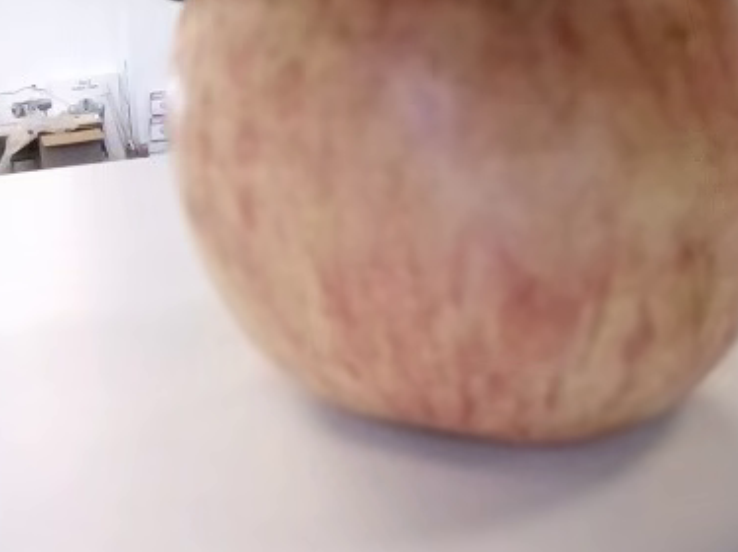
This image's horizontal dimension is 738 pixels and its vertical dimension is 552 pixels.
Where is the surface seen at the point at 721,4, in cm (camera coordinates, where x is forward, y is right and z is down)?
(7.0, 3.3, -2.5)

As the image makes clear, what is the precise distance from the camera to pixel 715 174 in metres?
0.068

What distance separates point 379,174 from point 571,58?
1.9cm

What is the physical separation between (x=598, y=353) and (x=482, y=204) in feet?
0.059

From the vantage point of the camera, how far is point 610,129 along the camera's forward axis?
2.58 inches

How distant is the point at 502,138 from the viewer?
6.6cm

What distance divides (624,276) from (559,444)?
33 mm

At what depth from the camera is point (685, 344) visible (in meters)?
0.075

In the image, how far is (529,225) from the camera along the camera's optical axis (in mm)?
68

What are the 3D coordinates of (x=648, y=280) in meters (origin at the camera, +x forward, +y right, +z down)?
(0.070, 0.024, 0.001)

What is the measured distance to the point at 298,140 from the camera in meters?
0.073

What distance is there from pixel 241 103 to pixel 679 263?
0.043m

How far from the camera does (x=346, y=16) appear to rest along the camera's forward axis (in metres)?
0.070

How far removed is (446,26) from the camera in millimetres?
67

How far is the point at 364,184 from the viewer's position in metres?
0.071

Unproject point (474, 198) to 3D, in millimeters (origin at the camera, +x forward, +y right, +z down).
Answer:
(68, 9, -6)

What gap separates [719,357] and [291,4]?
0.184 feet
